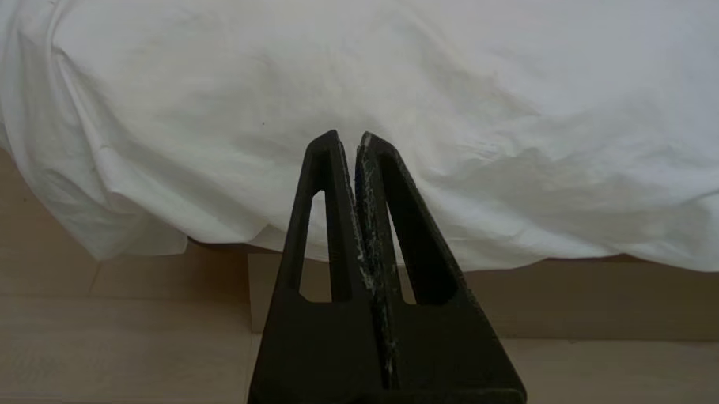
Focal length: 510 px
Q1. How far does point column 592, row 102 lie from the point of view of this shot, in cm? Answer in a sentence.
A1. I'd say 48.1 centimetres.

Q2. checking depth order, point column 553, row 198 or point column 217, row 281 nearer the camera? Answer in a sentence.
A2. Point column 553, row 198 sits closer.

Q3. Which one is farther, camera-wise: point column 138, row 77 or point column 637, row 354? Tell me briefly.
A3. Point column 637, row 354, by depth.

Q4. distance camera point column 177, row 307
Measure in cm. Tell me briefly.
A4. About 91.3 centimetres.

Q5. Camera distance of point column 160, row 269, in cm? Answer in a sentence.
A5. Its depth is about 96.5 centimetres.

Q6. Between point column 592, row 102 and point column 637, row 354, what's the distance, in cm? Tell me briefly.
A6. 65.8 centimetres or so.

